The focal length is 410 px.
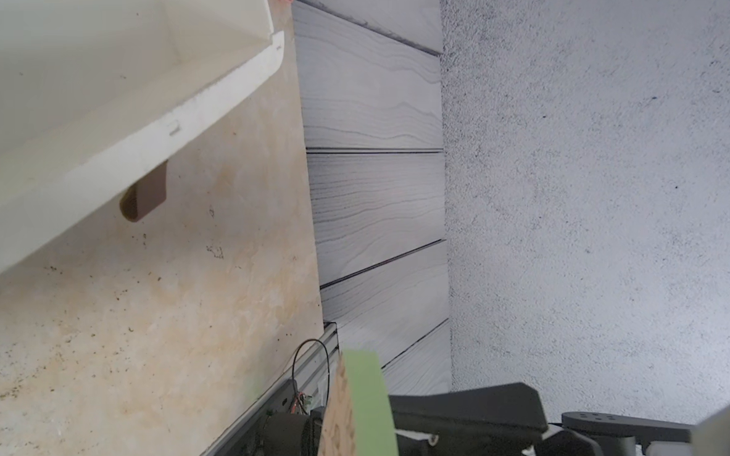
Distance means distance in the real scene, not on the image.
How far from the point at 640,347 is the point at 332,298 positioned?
46.8 centimetres

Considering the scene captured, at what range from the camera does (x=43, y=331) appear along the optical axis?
0.227 m

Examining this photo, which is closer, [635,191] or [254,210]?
[254,210]

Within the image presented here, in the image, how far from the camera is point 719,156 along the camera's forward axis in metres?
0.625

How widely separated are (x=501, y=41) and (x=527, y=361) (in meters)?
0.450

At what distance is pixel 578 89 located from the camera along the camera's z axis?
65.6cm

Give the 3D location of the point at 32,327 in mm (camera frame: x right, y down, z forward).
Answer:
(-206, 56, 221)

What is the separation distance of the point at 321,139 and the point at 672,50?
18.20 inches

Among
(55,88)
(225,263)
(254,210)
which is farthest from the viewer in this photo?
(254,210)

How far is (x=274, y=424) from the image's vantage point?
456mm

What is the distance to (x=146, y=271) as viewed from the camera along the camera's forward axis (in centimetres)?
32.2

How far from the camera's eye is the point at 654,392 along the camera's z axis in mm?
660

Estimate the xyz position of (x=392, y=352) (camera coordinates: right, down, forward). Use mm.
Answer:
(47, 215, 749)

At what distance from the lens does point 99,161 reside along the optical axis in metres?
0.128

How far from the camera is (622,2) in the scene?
637 millimetres

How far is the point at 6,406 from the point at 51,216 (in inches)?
7.02

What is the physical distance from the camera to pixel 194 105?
0.177 metres

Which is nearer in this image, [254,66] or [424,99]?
[254,66]

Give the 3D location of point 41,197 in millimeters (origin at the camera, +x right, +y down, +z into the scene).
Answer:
(-92, -9, 107)

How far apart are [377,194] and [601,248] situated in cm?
33.0

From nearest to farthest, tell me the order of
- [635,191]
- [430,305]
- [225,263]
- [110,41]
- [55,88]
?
[55,88], [110,41], [225,263], [635,191], [430,305]

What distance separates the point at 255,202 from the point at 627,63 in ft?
1.660

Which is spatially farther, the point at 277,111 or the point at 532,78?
the point at 532,78
